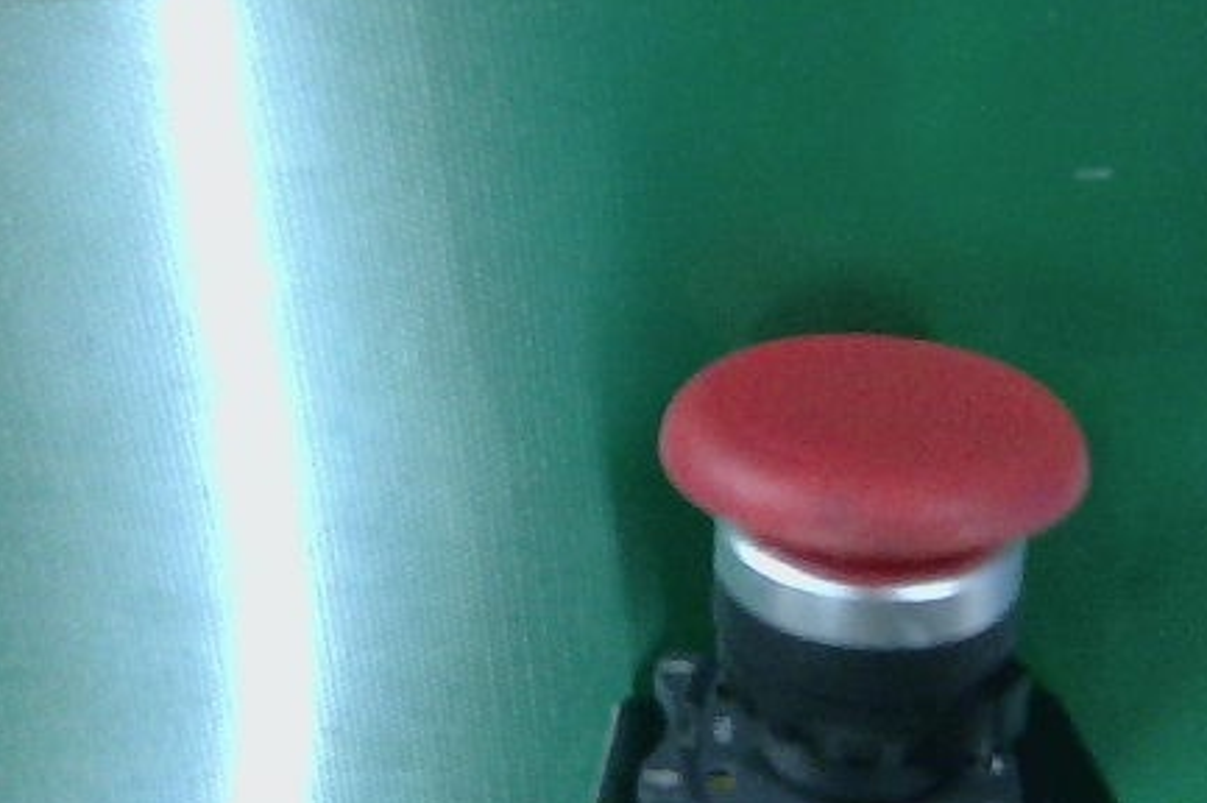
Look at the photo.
Q: Let me know the length of the red-capped button. Report lengths in metres. Just the number.
A: 0.041
Q: depth of the red-capped button
Report lengths in metres. Just the number.
A: 0.121
